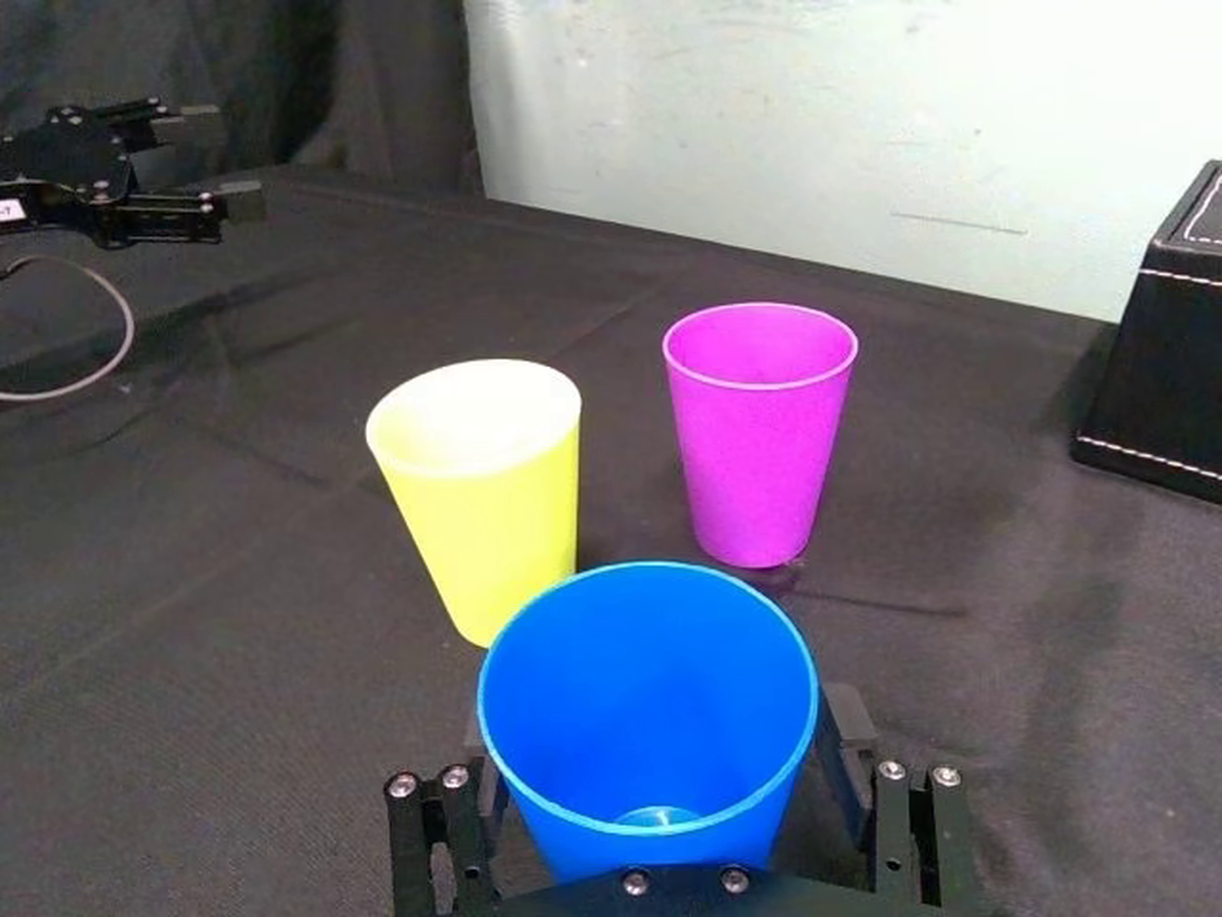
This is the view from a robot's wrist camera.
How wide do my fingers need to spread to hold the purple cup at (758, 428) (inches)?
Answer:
2.1
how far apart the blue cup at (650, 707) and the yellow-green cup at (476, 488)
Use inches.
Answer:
2.9
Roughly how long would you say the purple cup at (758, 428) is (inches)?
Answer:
3.8
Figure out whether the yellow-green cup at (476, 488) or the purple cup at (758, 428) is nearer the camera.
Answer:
yellow-green cup
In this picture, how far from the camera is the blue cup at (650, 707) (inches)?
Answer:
7.2
